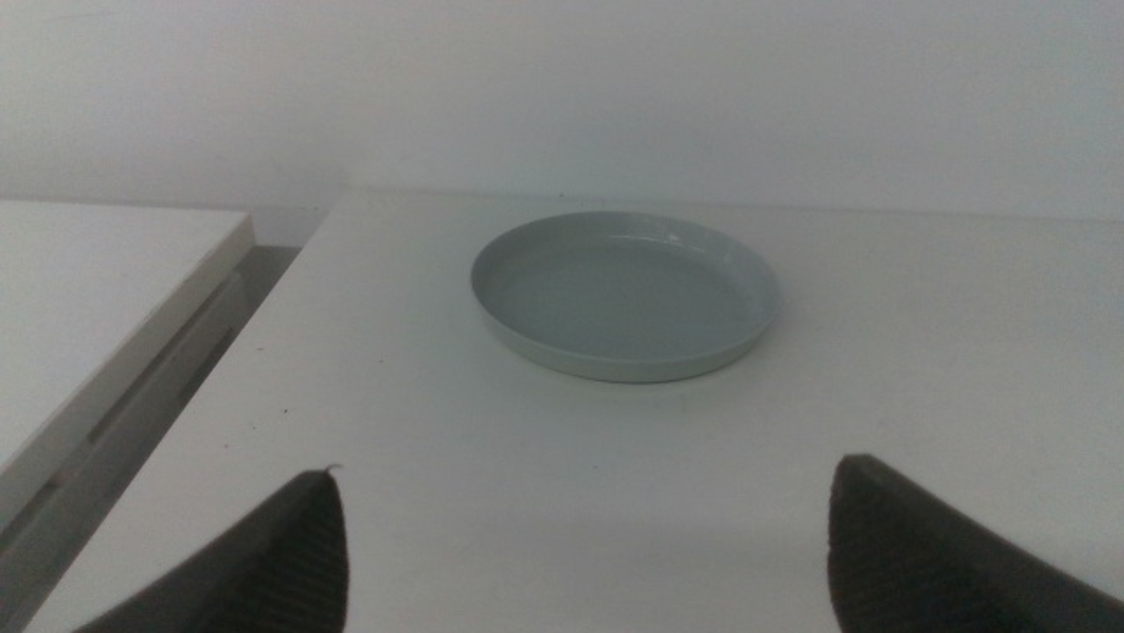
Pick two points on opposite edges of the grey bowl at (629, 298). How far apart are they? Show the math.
True span ≈ 17.7 cm
Opposite edges: (472, 287), (777, 307)
Span in the image = √((777 - 472)² + (307 - 287)²) = 306 px
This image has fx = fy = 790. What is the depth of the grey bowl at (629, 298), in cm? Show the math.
Depth = focal length · true span / span in the image = 790 · 17.7 / 306 = 45.7 cm
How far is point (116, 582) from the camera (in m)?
0.295
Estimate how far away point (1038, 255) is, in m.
0.551
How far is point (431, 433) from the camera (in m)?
0.374
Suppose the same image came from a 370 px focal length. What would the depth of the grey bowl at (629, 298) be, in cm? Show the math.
Depth = focal length · true span / span in the image = 370 · 17.7 / 306 = 21.4 cm
